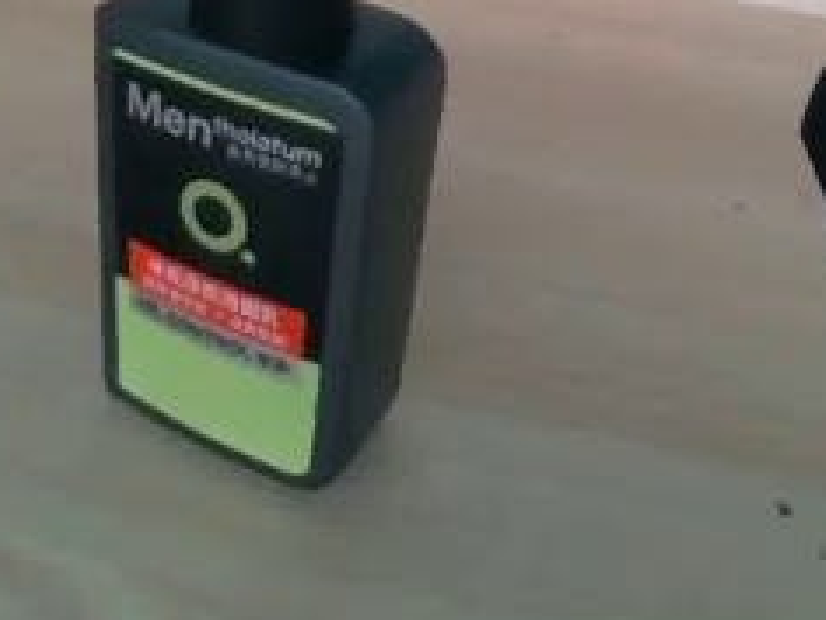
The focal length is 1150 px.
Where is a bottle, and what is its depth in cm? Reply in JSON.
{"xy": [271, 85], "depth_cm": 22.0}
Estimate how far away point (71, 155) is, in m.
0.372
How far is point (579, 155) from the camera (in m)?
0.384
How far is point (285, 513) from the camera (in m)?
0.260
